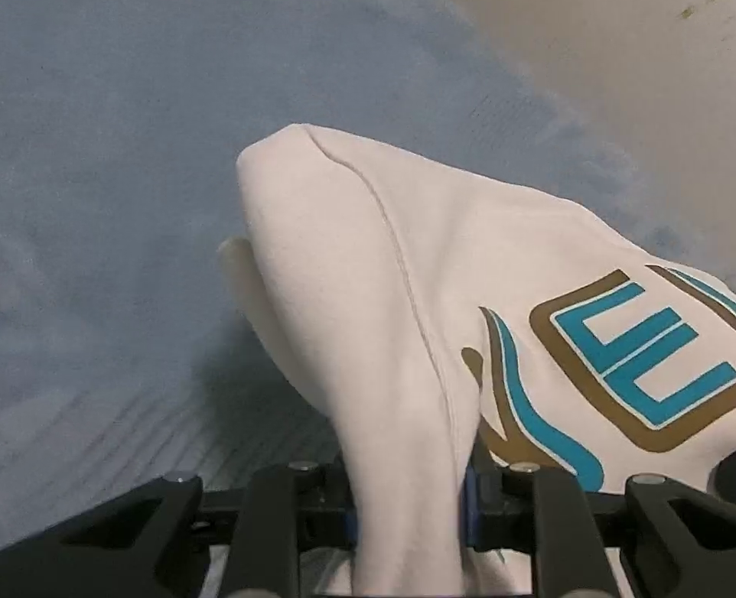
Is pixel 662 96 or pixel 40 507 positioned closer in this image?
pixel 40 507

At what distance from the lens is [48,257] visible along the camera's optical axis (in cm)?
26.4

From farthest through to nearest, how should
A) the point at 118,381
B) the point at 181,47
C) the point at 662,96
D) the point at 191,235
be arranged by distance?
the point at 662,96, the point at 181,47, the point at 191,235, the point at 118,381

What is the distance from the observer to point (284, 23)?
1.840ft

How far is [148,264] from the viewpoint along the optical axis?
291 millimetres

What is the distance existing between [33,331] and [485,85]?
0.601m

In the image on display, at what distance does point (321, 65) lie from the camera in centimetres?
52.7

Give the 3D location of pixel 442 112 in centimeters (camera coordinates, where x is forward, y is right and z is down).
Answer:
(56.2, 7.4, -19.2)

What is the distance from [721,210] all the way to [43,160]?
4.496ft

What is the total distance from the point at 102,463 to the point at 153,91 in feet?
0.949

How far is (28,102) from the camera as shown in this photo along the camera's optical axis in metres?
0.325

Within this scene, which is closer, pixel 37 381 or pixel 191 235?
pixel 37 381

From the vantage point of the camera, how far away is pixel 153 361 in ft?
0.840

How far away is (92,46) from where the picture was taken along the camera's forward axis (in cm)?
39.5

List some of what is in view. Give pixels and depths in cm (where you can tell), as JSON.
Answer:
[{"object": "small shirt", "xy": [565, 326]}, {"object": "blue bedspread", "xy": [30, 150], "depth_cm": 30.2}]

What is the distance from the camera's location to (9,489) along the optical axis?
0.185 m

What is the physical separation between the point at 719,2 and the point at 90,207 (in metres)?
1.522

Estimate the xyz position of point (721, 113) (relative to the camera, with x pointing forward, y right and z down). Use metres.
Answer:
(1.163, 0.862, -0.471)
